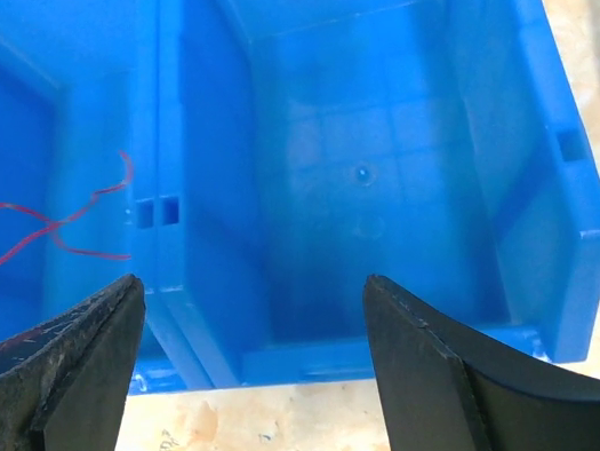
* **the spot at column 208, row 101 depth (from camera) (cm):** 23.2
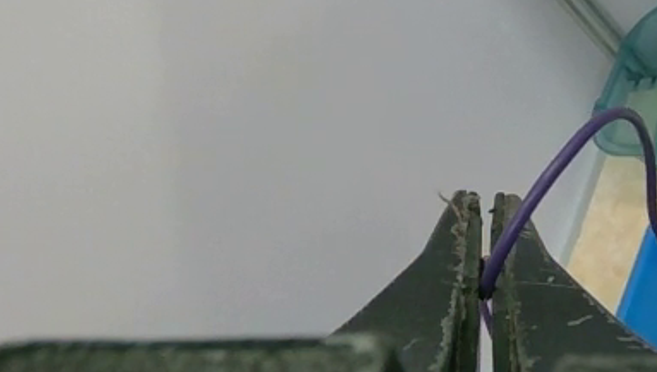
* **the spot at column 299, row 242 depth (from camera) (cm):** 74.2
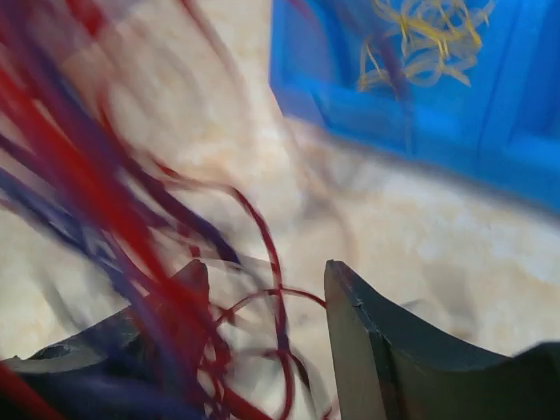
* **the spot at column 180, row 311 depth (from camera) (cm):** 10.1
